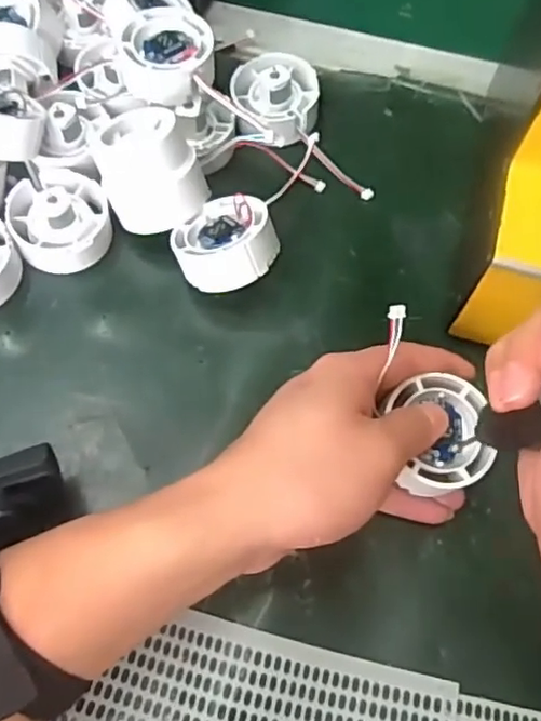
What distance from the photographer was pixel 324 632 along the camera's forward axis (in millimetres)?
292

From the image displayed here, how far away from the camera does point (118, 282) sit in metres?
0.381

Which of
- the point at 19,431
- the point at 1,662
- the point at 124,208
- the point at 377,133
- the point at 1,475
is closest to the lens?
the point at 1,662

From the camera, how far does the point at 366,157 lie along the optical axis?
41.6 centimetres

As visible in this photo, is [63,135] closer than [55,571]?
No

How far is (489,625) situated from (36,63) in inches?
15.37

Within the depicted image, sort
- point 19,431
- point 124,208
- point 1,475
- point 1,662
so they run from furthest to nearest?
1. point 124,208
2. point 19,431
3. point 1,475
4. point 1,662

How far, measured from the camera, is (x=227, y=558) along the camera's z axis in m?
0.246

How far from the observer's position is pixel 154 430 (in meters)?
0.334

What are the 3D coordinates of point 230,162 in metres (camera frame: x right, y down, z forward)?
(-0.025, -0.123, 0.417)

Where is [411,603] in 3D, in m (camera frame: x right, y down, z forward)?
(0.065, 0.112, 0.309)

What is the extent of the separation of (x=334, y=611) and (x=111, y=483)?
0.122m

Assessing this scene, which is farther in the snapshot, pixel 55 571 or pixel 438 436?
pixel 438 436

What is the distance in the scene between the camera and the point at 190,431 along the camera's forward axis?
0.330m

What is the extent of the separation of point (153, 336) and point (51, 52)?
0.634ft

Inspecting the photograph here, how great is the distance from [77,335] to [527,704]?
0.279m

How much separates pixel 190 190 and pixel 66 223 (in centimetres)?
7.0

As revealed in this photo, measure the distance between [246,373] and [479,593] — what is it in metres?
0.153

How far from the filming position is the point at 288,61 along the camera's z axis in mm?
420

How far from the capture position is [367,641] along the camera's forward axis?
0.297m

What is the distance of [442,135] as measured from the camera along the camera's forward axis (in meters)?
0.430

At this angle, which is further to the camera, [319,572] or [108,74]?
[108,74]

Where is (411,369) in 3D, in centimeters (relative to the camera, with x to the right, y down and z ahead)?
(6.4, 0.4, 30.2)
